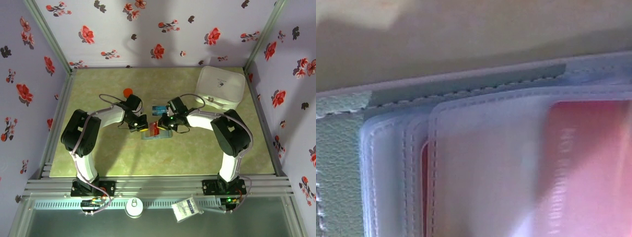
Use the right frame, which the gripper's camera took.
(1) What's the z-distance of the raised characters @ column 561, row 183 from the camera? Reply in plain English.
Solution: Depth: 9.8 centimetres.
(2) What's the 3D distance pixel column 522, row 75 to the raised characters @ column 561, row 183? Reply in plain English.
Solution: About 2.7 centimetres.
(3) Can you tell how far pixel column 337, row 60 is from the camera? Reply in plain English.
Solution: It's roughly 7.2 centimetres from the lens.
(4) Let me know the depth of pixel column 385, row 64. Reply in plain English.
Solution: That's 7.6 centimetres.
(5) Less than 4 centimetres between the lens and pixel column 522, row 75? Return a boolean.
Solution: False
